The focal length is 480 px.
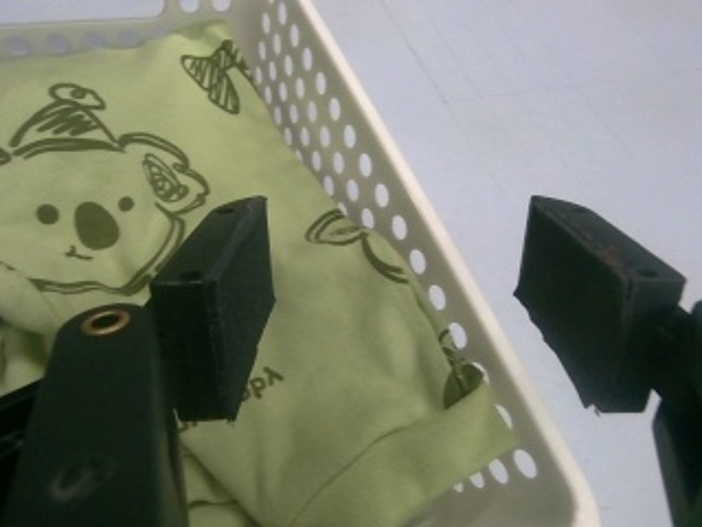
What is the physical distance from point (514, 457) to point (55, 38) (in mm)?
236

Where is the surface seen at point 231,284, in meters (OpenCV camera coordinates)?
(-0.020, 0.004, 0.083)

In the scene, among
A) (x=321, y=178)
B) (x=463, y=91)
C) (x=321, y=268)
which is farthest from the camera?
(x=463, y=91)

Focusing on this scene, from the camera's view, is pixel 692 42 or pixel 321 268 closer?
pixel 321 268

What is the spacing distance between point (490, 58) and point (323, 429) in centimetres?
29.7

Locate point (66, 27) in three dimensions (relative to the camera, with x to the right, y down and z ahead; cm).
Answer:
(-11.8, -9.8, 20.2)

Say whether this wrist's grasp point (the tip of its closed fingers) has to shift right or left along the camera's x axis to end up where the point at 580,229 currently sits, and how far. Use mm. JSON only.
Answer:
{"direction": "right", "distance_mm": 35}

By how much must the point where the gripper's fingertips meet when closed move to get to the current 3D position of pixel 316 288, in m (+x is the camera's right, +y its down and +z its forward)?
(-0.021, 0.013, 0.046)

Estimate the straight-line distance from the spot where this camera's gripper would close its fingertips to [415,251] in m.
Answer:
0.05

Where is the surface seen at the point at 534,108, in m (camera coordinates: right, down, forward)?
(0.126, -0.106, 0.320)

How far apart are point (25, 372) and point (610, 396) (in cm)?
14.4

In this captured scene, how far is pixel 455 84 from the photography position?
310 mm

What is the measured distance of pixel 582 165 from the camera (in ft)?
1.00

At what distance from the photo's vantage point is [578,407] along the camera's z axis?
0.22m

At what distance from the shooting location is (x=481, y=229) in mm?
257

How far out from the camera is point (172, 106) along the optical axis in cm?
18.9

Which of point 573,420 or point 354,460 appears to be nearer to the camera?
point 354,460

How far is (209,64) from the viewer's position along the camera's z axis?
21.2cm

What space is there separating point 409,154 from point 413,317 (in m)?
0.14

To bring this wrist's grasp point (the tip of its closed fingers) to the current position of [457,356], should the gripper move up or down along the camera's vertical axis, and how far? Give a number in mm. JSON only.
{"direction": "down", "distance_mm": 33}

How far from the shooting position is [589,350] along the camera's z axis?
0.08m

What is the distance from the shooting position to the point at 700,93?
38.7 centimetres

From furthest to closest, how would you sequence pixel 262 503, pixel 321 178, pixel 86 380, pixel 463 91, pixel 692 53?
pixel 692 53, pixel 463 91, pixel 321 178, pixel 262 503, pixel 86 380

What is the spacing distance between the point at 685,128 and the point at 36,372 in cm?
43.3

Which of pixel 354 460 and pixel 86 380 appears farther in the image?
pixel 354 460

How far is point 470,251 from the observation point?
9.75 inches

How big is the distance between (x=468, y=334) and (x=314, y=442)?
55 millimetres
